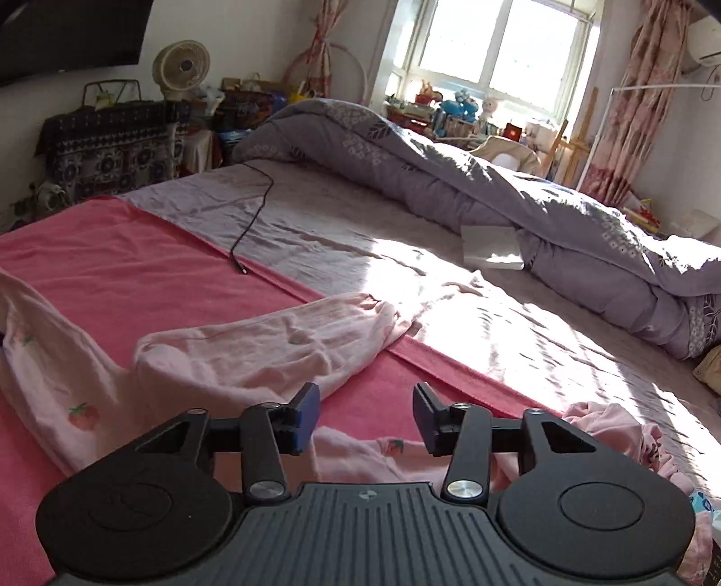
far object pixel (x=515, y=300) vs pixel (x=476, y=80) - pixel (x=476, y=80)
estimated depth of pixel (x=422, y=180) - 84 cm
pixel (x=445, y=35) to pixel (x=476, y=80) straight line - 53 cm
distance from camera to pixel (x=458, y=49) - 224 cm
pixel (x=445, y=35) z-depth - 221 cm
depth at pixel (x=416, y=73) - 247 cm
